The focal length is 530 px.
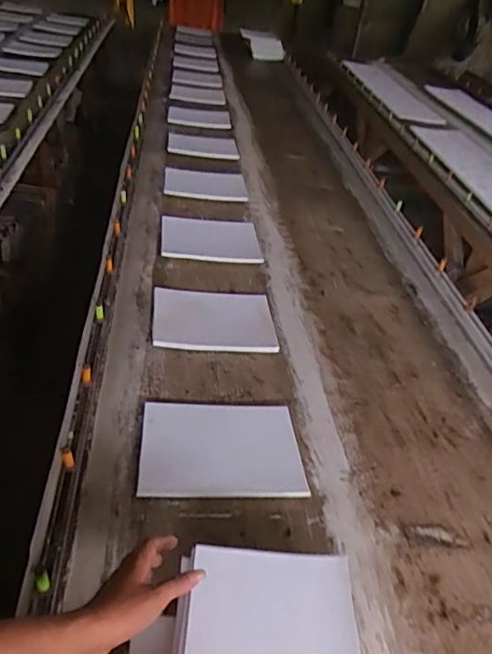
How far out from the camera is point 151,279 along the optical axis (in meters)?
1.25

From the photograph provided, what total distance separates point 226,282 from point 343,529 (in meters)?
0.66

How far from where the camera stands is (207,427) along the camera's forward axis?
91.7 centimetres

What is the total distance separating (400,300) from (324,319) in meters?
0.24

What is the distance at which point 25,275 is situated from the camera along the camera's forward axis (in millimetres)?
1864

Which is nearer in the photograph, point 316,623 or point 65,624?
point 65,624

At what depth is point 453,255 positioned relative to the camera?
76.09 inches

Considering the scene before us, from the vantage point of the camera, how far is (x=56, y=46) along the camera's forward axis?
94.96 inches

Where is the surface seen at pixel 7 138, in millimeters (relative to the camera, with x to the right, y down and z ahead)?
(-729, -575, 1593)

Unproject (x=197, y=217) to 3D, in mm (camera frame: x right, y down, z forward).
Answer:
(-138, -310, 1492)

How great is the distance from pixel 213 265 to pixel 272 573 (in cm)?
82.4

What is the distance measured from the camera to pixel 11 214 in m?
1.99

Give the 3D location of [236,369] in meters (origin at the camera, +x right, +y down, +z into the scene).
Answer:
(-0.019, 0.086, 1.054)

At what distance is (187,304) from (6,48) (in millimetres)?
1641

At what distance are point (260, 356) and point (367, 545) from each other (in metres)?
0.43

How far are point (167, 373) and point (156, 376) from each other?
0.88 inches

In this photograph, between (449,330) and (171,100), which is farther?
(171,100)

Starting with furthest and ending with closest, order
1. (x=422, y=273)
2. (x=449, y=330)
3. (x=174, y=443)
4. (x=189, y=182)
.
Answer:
(x=189, y=182)
(x=422, y=273)
(x=449, y=330)
(x=174, y=443)

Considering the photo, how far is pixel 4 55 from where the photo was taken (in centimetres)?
206.3

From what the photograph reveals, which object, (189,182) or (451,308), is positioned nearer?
(451,308)

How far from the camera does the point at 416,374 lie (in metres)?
1.12

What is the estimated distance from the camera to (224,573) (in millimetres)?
641

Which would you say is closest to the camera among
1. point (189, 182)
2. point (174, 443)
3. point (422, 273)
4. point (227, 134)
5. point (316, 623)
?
point (316, 623)
